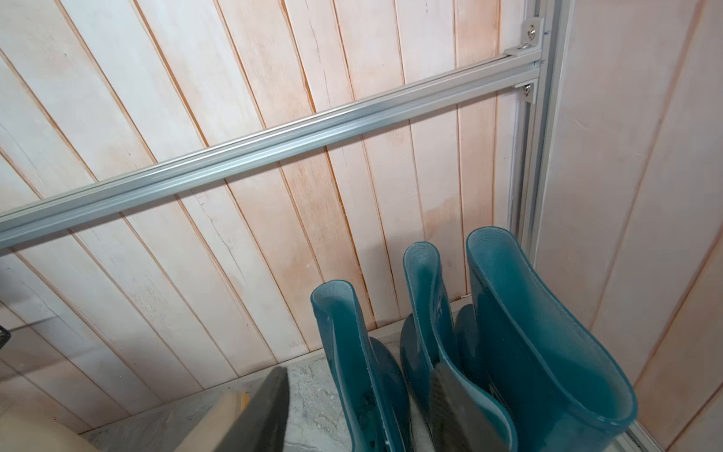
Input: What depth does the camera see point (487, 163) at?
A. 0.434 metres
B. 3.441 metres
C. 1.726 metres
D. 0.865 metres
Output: A
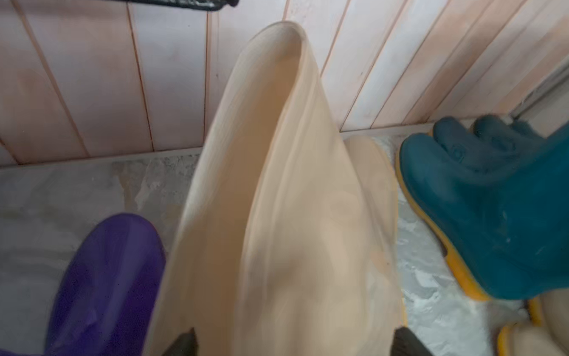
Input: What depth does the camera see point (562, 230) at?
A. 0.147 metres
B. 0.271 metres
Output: B
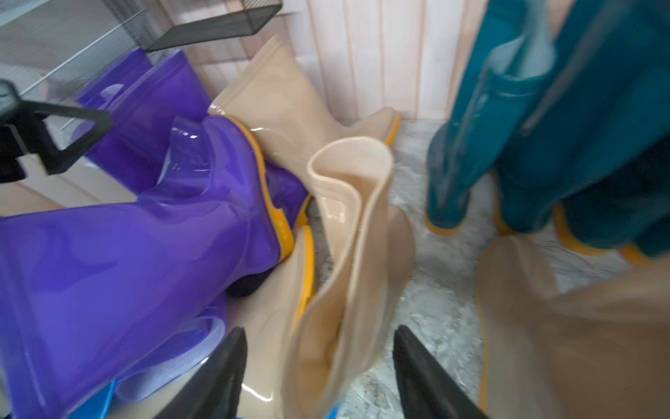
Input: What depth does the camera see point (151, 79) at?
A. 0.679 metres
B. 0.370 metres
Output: B
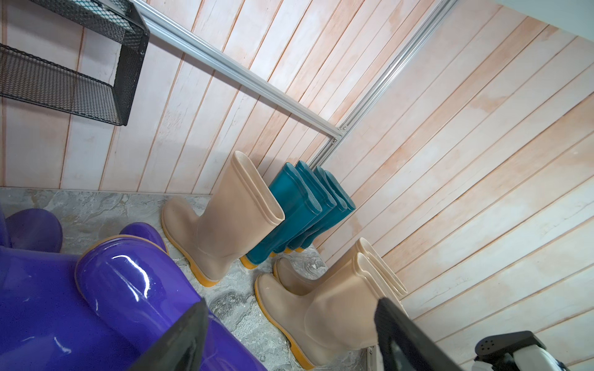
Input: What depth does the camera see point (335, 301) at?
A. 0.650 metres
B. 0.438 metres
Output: B
